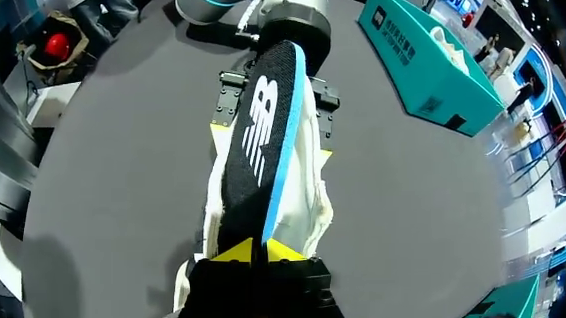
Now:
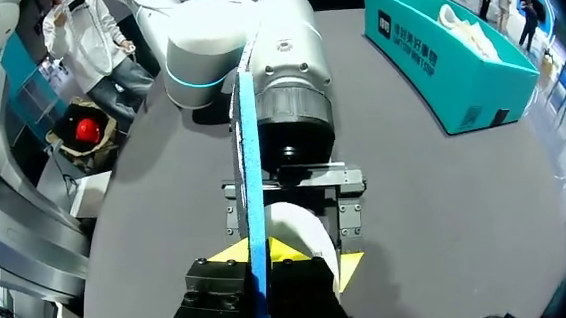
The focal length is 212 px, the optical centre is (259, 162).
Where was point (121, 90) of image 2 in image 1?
[105, 11]
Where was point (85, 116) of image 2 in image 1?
[59, 31]
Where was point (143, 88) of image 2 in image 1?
[127, 13]
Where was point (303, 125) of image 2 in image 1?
[314, 31]
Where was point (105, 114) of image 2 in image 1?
[80, 32]
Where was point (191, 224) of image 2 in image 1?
[168, 115]
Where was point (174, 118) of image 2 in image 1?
[168, 31]
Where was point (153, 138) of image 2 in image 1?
[143, 43]
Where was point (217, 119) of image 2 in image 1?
[210, 39]
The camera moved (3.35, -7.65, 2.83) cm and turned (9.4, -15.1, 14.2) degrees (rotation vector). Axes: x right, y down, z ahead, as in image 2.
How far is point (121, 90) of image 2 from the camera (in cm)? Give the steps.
Match in image 1: (105, 11)
Lens distortion: too large to triangulate
Estimated depth ≈ 129.6 cm
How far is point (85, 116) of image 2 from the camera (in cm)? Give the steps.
Match in image 1: (59, 31)
Lens distortion: too large to triangulate
Estimated depth ≈ 141.4 cm
